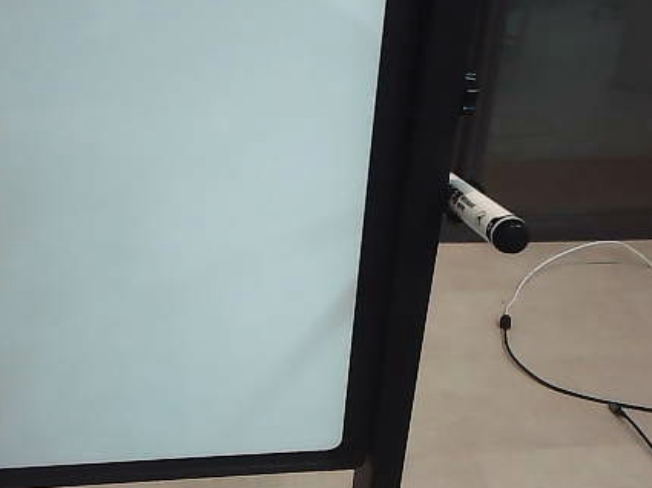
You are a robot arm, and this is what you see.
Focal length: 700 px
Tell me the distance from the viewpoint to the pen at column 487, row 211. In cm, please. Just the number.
31.2

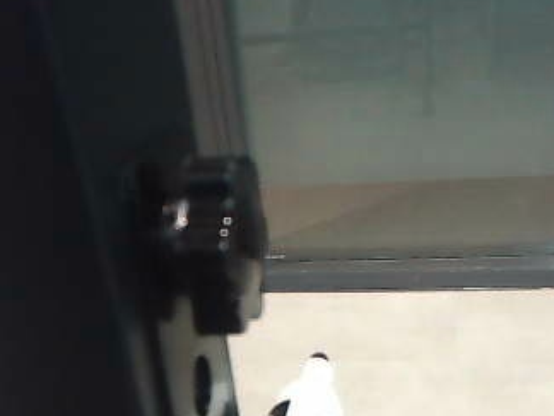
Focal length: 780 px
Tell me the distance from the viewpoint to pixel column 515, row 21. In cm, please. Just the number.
157.7

